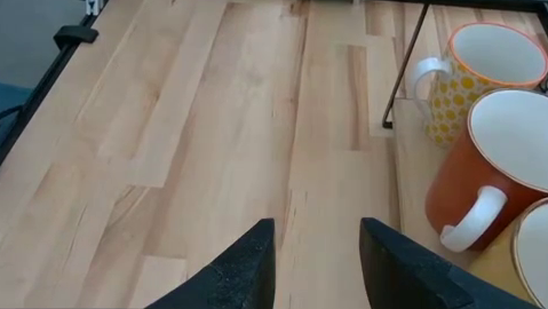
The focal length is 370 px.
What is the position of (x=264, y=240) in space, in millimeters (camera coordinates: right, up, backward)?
(-2, -21, -88)

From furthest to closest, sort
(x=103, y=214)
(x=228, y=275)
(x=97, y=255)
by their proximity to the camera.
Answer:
(x=103, y=214) → (x=97, y=255) → (x=228, y=275)

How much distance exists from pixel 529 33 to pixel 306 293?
0.563 m

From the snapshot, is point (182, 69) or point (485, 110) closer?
point (485, 110)

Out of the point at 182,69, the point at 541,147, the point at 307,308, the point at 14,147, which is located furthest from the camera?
the point at 182,69

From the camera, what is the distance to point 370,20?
0.610 m

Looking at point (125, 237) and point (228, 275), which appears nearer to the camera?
point (228, 275)

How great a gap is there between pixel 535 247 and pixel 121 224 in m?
0.362

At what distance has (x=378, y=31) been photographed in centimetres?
59.2

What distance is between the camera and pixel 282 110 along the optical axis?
1.605 ft

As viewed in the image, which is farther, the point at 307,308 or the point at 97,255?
the point at 97,255

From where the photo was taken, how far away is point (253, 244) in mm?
85

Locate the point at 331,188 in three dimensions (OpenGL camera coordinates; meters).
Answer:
(0.065, -0.038, -0.418)

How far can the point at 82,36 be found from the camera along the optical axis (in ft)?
1.853

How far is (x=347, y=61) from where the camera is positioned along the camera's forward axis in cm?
54.8

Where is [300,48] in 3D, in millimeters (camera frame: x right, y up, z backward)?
(40, 159, -565)

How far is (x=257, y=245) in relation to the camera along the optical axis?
0.279 ft

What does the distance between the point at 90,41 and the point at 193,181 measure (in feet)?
1.004

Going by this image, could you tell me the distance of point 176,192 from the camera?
0.413 m

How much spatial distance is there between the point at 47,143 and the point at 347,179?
1.183ft

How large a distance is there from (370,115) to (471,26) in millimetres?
166

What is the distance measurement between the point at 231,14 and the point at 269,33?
0.260 feet

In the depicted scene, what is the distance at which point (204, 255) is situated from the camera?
37.1cm
